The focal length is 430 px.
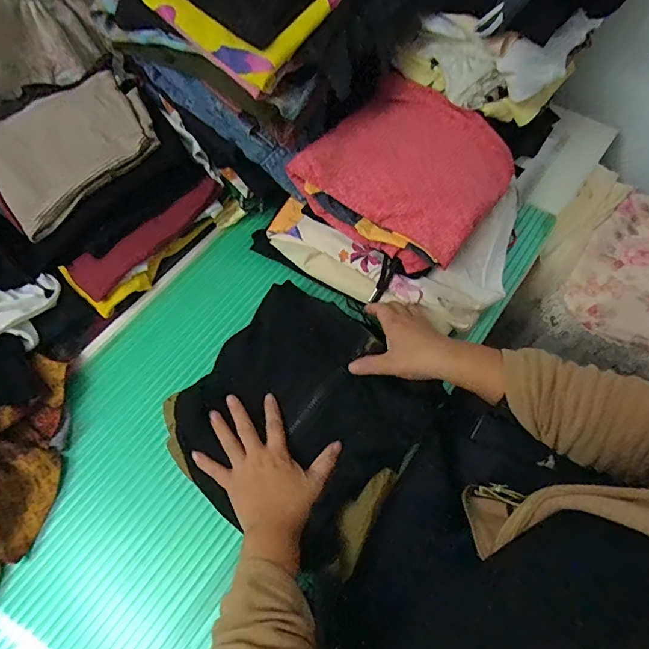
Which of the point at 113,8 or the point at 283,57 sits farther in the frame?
the point at 113,8

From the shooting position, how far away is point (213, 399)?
516 mm

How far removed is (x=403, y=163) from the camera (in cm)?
55.4

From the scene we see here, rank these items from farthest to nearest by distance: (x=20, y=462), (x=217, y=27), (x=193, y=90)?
1. (x=193, y=90)
2. (x=20, y=462)
3. (x=217, y=27)

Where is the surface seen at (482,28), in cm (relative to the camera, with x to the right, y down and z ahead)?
(17.9, -33.5, 48.7)

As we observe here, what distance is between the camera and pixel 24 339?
0.538m

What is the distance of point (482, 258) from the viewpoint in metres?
0.568

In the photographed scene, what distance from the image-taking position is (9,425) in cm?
50.2

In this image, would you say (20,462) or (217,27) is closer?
(217,27)

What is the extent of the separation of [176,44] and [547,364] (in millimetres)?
538

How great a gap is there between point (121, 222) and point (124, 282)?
86 millimetres

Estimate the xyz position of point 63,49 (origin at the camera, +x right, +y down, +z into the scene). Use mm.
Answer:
(-435, -460, 725)

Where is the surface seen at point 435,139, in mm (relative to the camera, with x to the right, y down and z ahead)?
(144, -239, 559)

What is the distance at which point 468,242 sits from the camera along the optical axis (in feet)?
1.846

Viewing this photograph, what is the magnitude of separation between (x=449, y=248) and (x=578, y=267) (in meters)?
0.249

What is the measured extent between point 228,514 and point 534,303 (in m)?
0.549

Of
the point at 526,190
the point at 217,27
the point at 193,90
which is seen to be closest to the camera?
the point at 217,27

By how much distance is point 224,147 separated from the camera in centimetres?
59.5

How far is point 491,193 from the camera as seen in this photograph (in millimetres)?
562

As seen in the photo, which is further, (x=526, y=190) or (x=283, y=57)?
(x=526, y=190)

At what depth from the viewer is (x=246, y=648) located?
12.88 inches

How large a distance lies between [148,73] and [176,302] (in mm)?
312

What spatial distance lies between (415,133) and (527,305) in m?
0.335
